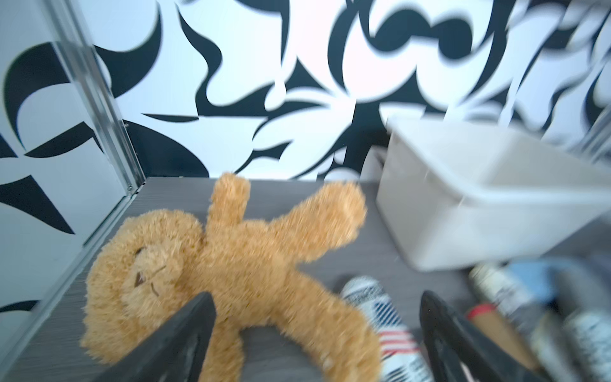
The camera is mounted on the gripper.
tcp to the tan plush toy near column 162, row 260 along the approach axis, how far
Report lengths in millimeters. Roughly 87mm.
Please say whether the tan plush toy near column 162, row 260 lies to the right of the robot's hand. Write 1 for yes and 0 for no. 0
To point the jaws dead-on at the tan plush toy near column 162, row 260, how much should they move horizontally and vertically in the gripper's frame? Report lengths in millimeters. Left: 141mm, then down: 64mm.
